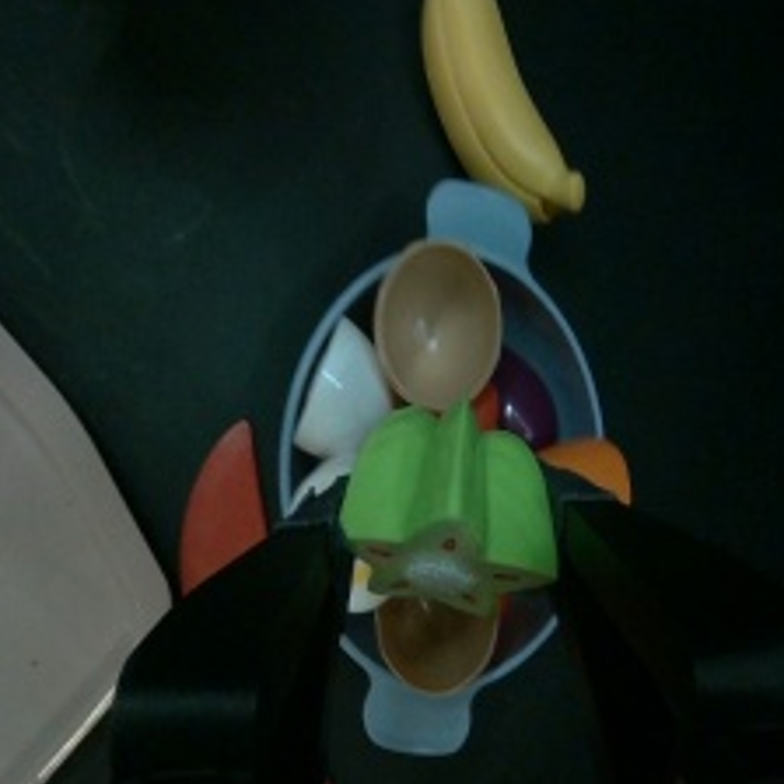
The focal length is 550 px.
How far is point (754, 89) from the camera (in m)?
0.39
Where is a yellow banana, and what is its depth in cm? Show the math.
Location: (495, 96)
Edge pixels: (442, 127), (524, 88)
Size in the image = √((524 − 442)² + (127 − 88)²) = 91 px
Physical size ≈ 5.0 cm
Distance from the camera = focal length × physical size / size in the image = 550 × 5.0 / 91 = 30.2 cm
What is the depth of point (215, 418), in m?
0.31
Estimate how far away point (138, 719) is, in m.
0.07
